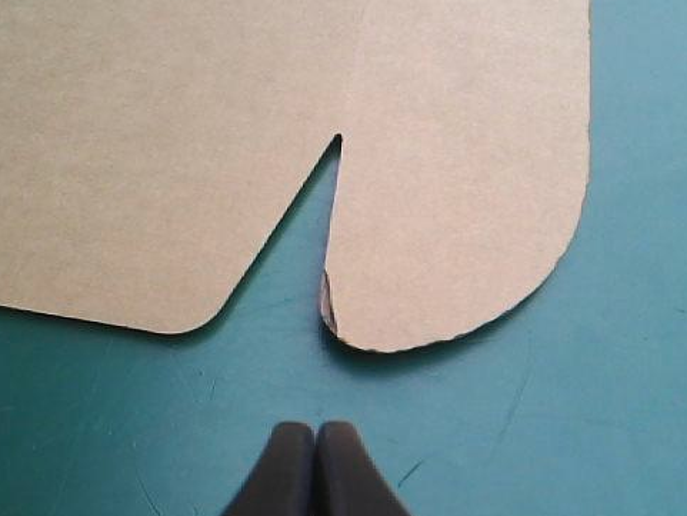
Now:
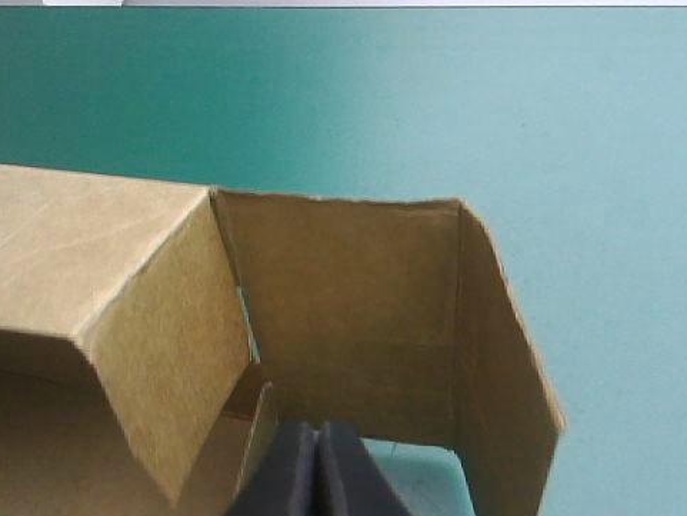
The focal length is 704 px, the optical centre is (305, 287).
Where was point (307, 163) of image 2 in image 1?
out of view
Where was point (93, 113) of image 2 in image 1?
out of view
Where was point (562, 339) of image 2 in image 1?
out of view
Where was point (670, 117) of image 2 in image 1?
out of view
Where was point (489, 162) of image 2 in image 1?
out of view
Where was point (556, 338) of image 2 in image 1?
out of view
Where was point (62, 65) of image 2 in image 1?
out of view
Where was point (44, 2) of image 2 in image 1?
out of view
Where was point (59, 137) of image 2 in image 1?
out of view
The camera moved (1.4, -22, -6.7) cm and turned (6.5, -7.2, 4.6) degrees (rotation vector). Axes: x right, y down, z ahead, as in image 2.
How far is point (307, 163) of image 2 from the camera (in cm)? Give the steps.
Match in image 1: out of view, so can't triangulate
Estimated depth ~ 54.8 cm
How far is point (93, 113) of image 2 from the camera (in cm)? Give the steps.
Match in image 1: out of view, so can't triangulate
Estimated depth ~ 61.2 cm
